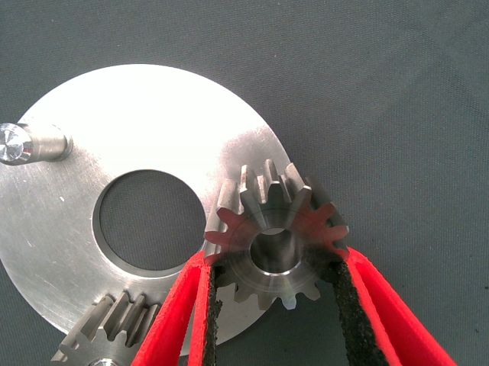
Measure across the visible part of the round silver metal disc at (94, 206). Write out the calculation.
Physical size: about 12.6 cm
Edge pixels: (18, 290), (209, 81)
Apparent size = sqrt((209 - 18)^2 + (290 - 81)^2) = 283 px
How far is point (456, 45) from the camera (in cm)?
12.6
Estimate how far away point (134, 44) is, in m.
0.12
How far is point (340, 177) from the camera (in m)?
0.14
